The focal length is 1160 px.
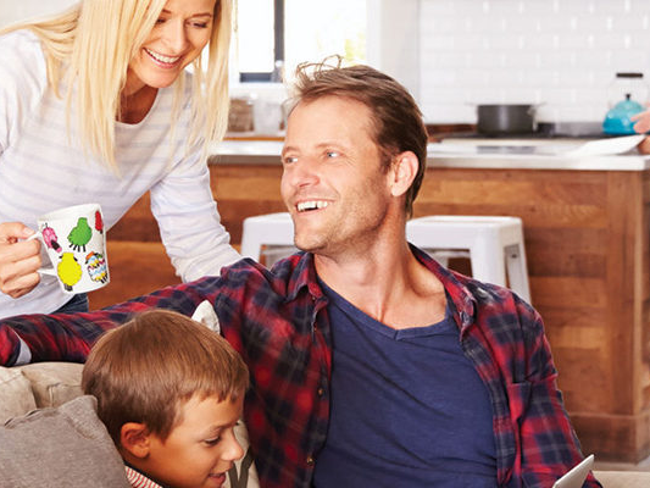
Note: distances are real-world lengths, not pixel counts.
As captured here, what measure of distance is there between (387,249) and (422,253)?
0.10m

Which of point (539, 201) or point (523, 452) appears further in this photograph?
point (539, 201)

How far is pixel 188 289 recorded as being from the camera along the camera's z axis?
6.50ft

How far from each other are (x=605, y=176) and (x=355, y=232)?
7.10 feet

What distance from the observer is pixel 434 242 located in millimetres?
3722

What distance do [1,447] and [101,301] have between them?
3368 millimetres

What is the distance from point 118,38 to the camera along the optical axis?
74.9 inches

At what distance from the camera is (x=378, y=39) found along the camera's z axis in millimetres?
6727

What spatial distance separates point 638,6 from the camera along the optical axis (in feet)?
22.1

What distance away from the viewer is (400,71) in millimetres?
6991

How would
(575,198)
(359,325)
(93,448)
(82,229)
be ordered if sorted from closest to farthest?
(93,448), (82,229), (359,325), (575,198)

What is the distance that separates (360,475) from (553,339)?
2.36m

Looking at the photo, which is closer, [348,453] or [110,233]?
[348,453]

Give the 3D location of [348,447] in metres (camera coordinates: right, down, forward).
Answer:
(0.04, 0.34, 1.98)

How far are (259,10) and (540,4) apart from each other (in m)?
1.83

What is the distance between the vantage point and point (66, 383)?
1.63m

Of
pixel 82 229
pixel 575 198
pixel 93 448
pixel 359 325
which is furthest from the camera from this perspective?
pixel 575 198

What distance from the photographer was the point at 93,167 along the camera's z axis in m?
2.08

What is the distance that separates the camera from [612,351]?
4.13 metres

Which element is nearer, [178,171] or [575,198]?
[178,171]

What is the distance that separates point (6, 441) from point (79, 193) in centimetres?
90

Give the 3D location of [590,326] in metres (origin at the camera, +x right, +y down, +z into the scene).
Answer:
(0.95, 0.29, 4.14)

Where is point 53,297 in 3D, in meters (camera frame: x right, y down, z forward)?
(-0.51, 0.10, 2.19)
